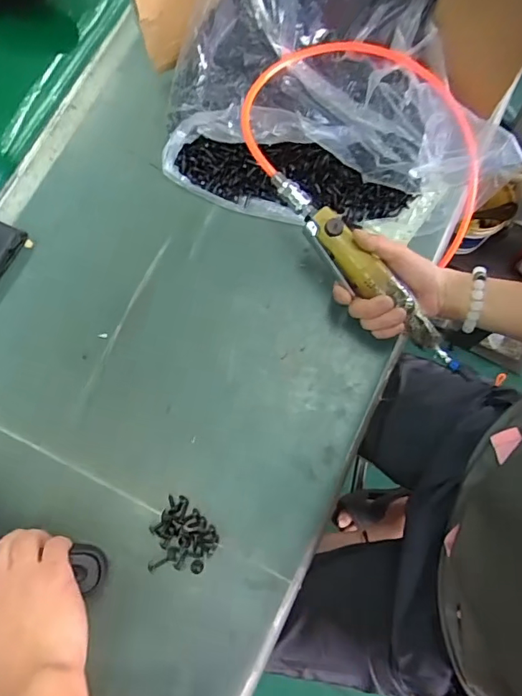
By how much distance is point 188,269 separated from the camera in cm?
60.4

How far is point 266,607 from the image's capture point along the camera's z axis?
1.689ft

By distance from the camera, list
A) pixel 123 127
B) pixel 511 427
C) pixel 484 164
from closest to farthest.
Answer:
pixel 484 164
pixel 511 427
pixel 123 127

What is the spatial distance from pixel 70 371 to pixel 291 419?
25.8 centimetres

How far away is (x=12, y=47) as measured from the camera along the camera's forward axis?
2.550ft

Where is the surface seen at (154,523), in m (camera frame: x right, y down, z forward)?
(-0.114, 0.187, 0.530)

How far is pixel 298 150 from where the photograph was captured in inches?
24.02

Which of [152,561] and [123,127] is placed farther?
[123,127]

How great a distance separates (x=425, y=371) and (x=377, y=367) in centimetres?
17.1

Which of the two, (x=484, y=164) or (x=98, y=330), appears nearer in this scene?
(x=484, y=164)

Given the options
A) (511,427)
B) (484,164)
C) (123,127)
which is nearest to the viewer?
(484,164)

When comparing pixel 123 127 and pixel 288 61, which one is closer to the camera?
pixel 288 61

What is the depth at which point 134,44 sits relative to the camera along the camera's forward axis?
2.251ft

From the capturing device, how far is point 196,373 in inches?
22.45

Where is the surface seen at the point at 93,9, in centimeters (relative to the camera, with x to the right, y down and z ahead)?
(-24.6, -49.8, 73.1)

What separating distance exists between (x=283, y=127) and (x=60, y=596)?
0.525 metres

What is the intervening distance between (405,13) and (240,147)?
237 mm

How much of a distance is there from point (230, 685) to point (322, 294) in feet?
1.392

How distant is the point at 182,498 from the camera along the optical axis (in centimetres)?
53.5

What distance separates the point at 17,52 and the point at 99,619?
0.827m

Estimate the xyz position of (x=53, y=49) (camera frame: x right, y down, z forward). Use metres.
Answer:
(-0.330, -0.476, 0.794)

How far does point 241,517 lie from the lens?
1.739ft

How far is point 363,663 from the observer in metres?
0.608
